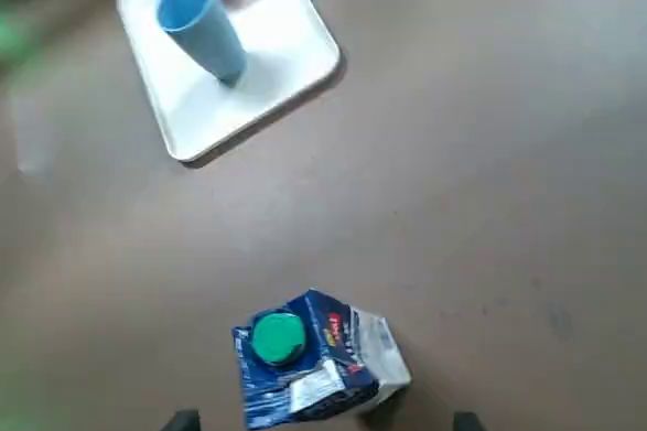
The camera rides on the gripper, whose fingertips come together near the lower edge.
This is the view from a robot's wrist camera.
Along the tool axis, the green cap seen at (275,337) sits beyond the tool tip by 11 cm.
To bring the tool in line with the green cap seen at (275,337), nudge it left.
